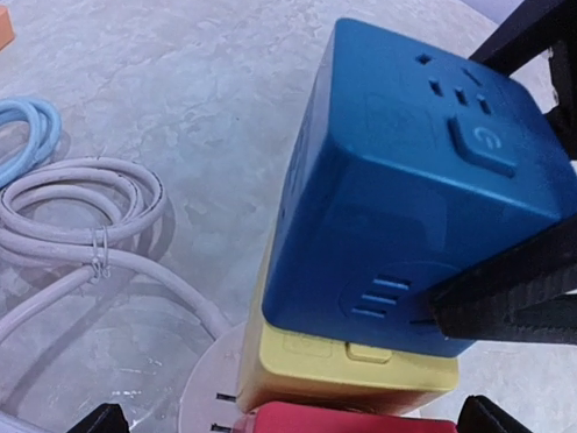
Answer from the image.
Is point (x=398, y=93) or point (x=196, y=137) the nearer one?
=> Point (x=398, y=93).
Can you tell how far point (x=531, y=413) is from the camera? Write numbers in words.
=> Eight inches.
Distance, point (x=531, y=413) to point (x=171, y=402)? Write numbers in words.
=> Eight inches.
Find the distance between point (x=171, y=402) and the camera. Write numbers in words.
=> Seven inches.
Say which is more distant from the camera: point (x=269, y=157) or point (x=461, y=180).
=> Point (x=269, y=157).
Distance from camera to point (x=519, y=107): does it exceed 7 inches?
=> No.
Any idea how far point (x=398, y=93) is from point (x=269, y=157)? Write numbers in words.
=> Seven inches.
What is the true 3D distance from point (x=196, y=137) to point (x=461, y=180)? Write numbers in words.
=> Eight inches.
